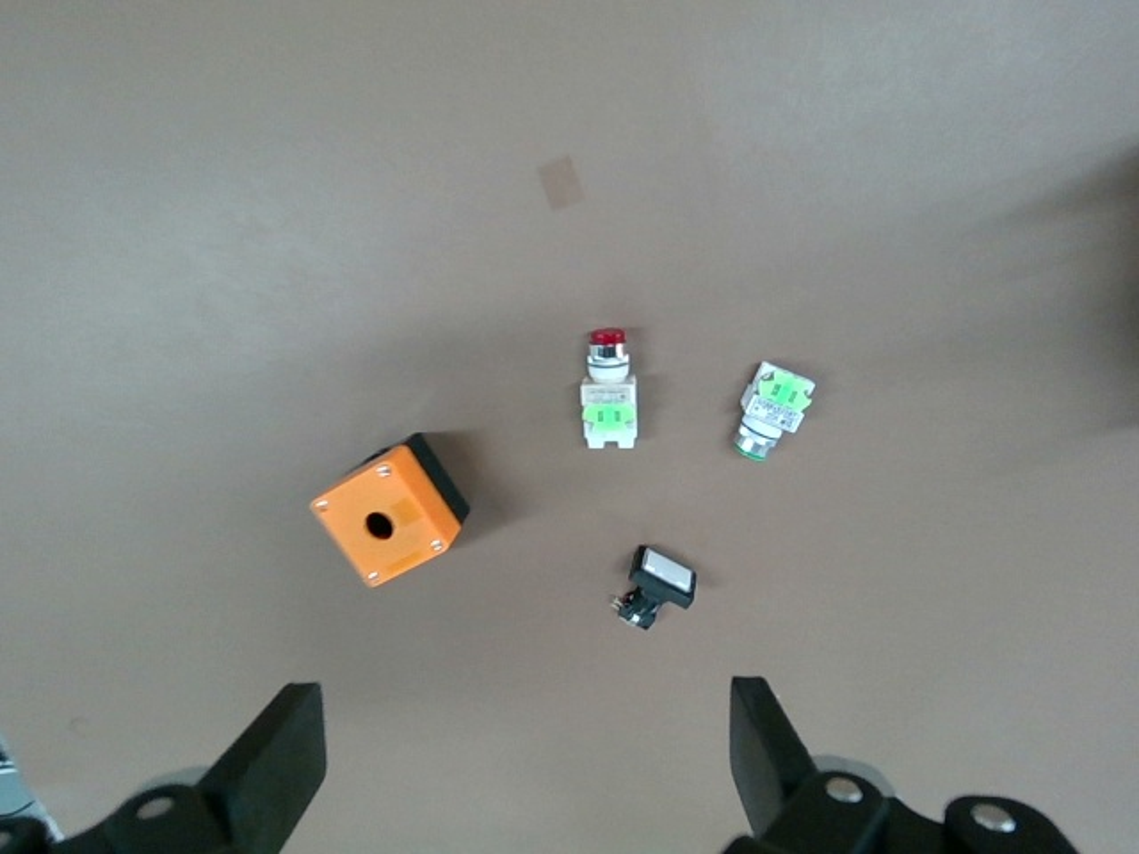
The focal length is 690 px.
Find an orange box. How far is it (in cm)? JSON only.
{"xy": [397, 511], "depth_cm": 47.6}
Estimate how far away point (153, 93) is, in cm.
46.5
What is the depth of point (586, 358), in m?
0.490
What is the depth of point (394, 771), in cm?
63.4
